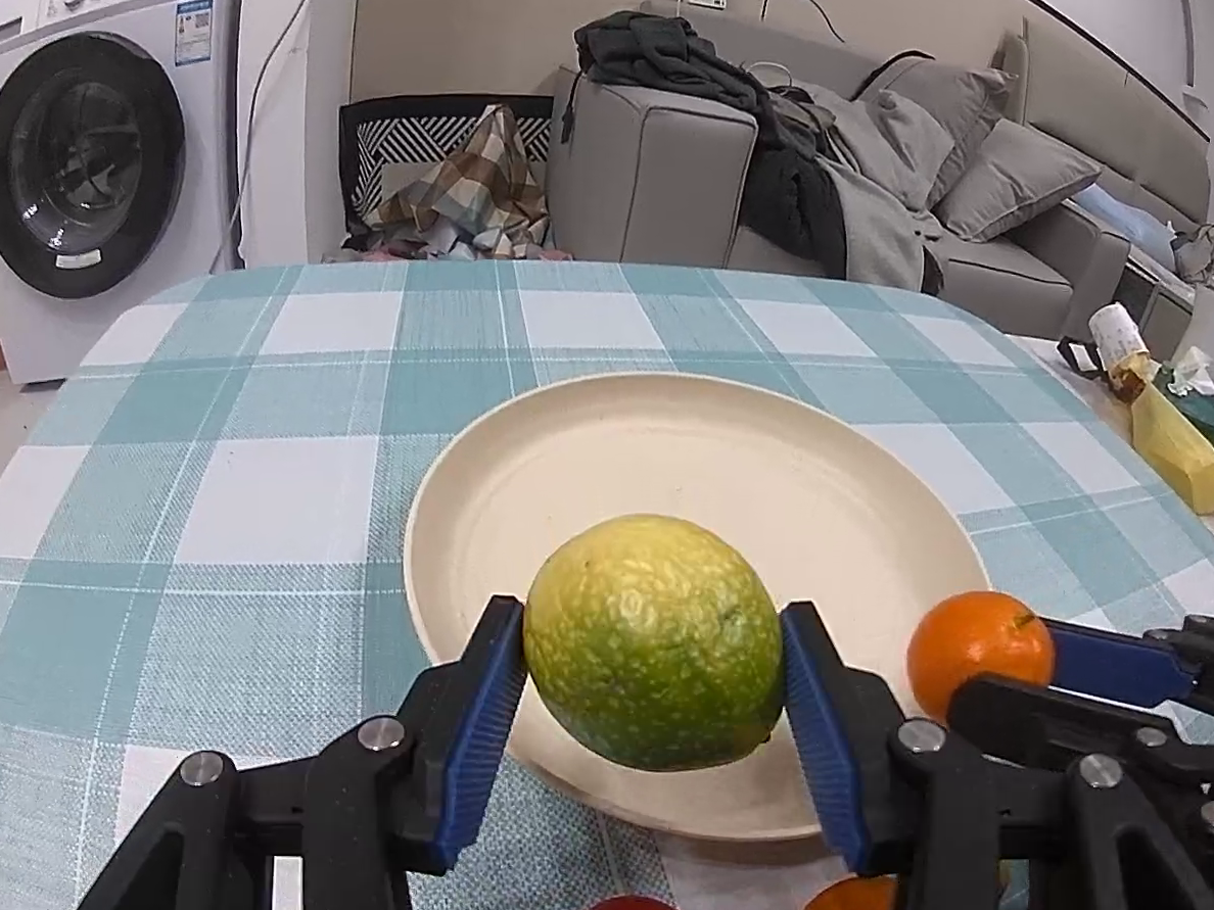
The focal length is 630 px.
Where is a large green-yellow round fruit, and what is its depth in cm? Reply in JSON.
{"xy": [654, 637], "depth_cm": 9.5}
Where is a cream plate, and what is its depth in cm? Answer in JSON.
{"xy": [830, 517], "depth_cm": 24.6}
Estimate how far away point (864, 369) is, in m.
0.375
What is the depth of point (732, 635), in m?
0.098
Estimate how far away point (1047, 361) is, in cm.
71.6
